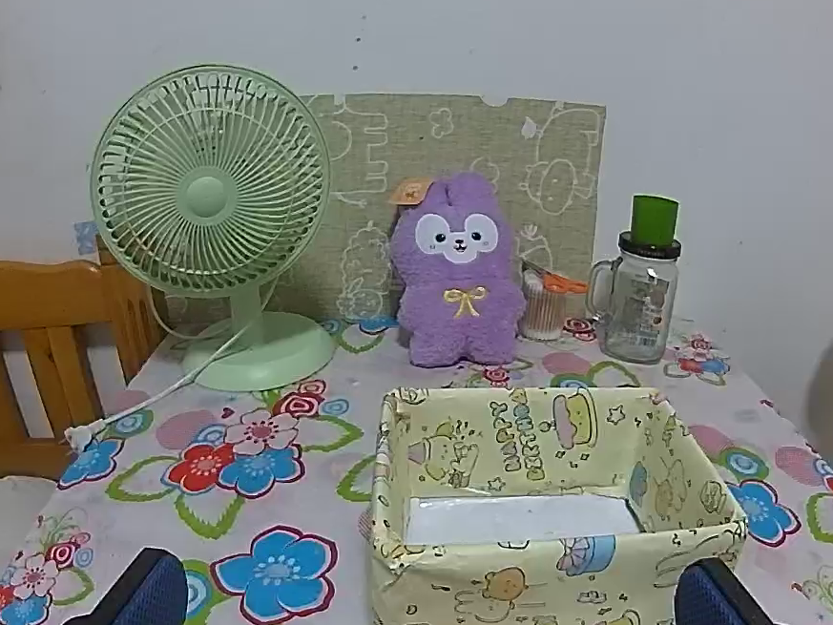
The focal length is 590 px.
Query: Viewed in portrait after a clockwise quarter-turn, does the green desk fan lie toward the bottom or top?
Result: Top
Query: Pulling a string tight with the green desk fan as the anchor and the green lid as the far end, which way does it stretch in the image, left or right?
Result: Right
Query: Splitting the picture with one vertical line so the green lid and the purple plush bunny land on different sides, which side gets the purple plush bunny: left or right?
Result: Left
